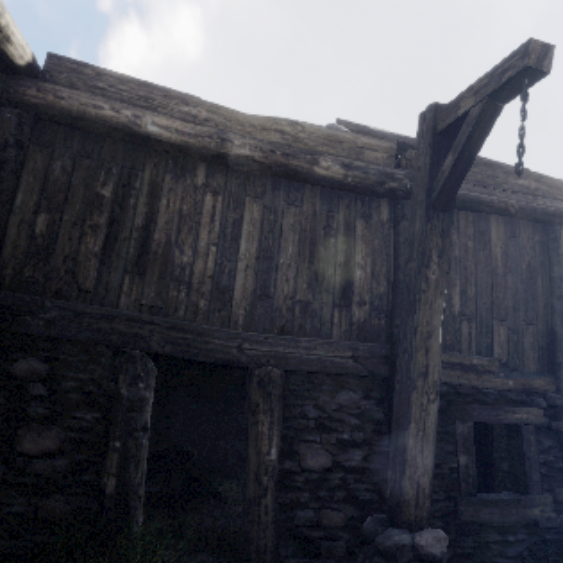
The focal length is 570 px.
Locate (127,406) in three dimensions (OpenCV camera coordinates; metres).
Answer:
(-1.58, 1.35, 6.21)

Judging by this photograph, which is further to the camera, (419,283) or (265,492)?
(265,492)

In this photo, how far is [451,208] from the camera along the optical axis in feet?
15.9

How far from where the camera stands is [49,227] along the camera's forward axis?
22.1 feet

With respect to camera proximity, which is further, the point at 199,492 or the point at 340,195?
the point at 199,492

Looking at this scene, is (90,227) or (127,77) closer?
(90,227)

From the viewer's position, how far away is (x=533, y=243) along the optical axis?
25.8 feet

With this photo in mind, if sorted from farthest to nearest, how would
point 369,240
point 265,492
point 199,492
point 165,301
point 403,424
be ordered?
point 199,492 > point 369,240 > point 165,301 > point 265,492 > point 403,424

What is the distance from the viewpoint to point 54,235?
6716 mm

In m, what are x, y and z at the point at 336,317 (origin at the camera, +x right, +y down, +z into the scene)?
(0.71, 0.46, 7.02)

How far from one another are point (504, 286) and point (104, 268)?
5062 millimetres

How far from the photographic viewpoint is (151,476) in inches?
489

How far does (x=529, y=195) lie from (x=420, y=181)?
13.1 ft

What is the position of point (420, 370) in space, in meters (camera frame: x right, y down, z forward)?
(1.16, 0.74, 4.56)

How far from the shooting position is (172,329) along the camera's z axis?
659 cm

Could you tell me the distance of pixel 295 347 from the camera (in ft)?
22.2

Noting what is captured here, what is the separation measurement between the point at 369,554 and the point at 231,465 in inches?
445

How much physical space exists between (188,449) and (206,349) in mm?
4684

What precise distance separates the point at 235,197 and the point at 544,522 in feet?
18.4

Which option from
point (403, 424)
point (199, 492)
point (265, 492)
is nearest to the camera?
point (403, 424)

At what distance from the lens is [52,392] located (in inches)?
246

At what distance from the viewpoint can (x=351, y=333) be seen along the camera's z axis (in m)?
6.98

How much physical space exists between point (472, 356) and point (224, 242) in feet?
11.3
